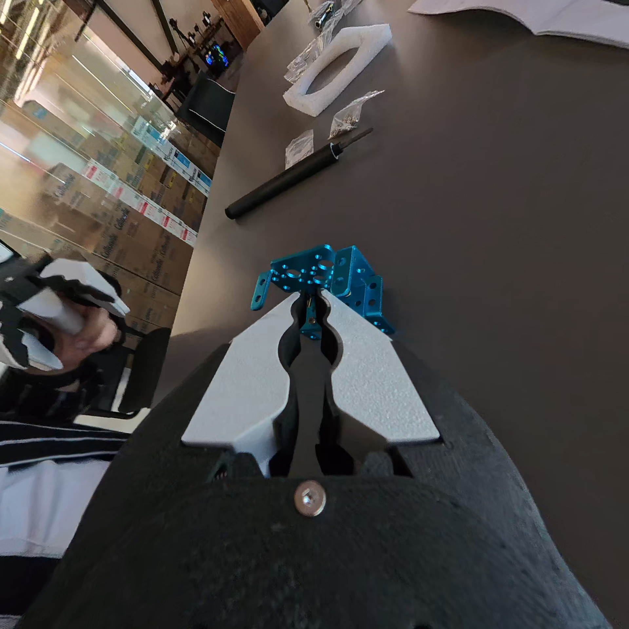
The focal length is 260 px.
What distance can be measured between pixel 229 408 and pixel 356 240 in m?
0.159

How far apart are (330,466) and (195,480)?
100 millimetres

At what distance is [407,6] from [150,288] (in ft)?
9.156

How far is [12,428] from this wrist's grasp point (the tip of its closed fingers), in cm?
33.8

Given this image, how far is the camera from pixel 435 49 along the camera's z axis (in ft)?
0.784

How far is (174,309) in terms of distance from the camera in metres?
2.662

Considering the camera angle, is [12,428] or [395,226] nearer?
[395,226]

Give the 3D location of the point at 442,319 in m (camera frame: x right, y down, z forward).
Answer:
(0.067, 0.002, 0.138)

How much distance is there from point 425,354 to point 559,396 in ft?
0.168

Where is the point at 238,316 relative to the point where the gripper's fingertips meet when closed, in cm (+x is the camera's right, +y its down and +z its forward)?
(-6.9, 1.5, 9.0)

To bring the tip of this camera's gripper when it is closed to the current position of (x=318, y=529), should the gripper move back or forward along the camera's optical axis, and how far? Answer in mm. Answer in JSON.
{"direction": "back", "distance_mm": 107}

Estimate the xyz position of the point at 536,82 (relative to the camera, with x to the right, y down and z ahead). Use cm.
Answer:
(13.8, -14.5, 16.5)

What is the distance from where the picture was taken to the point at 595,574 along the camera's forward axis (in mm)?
80

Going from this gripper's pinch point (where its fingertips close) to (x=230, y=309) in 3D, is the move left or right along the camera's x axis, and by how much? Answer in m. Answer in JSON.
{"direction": "left", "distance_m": 0.080}

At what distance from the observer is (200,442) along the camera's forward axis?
0.064m

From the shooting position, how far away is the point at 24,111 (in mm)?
2138

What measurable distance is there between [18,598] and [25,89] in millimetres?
3636

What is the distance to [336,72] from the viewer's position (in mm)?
346

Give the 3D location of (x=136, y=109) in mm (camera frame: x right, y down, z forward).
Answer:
(-2087, -2403, 3099)

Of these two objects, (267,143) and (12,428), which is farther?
(267,143)

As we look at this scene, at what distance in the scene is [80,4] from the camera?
4486mm

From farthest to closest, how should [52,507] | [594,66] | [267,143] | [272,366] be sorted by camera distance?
[267,143] > [52,507] > [594,66] > [272,366]

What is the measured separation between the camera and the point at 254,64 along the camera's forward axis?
2.101 feet

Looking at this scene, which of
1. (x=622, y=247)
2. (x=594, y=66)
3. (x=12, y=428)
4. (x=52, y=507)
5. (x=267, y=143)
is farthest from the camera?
(x=267, y=143)

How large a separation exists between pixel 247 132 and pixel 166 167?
3.523m

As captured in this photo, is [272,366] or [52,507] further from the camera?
[52,507]

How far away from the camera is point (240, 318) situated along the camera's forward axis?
242mm
